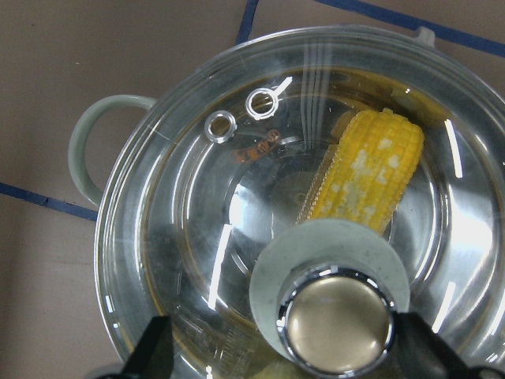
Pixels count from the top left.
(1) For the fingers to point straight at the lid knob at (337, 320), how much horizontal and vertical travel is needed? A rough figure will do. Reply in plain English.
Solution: Roughly 2 centimetres right and 1 centimetre up.
